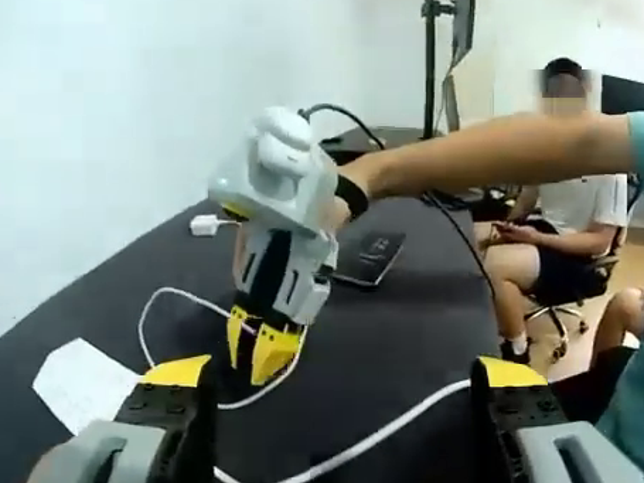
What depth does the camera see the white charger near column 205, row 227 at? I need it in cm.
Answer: About 58 cm.
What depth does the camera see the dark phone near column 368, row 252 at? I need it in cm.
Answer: About 50 cm.
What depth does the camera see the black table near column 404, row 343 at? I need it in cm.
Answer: About 31 cm.
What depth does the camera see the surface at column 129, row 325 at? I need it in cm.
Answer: About 34 cm.
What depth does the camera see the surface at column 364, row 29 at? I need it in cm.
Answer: About 191 cm.
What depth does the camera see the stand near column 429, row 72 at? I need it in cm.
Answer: About 87 cm.
